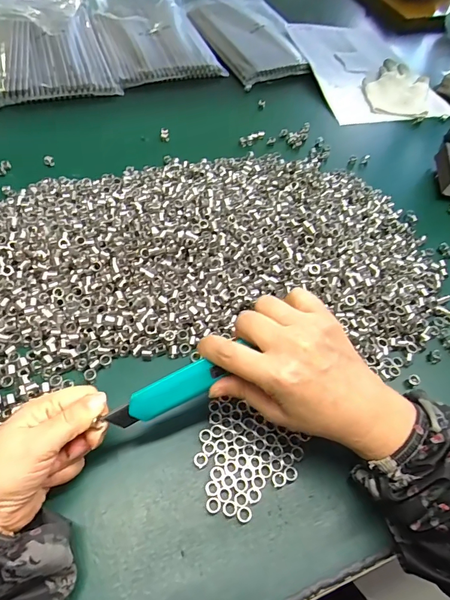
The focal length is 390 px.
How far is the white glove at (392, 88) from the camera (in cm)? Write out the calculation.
Edge pixels: (362, 88), (429, 88)
True span ≈ 11.3 cm
Apparent span = 429 − 362 = 67 px
Distance = focal length × true span / apparent span = 390 × 11.3 / 67 = 65.8 cm
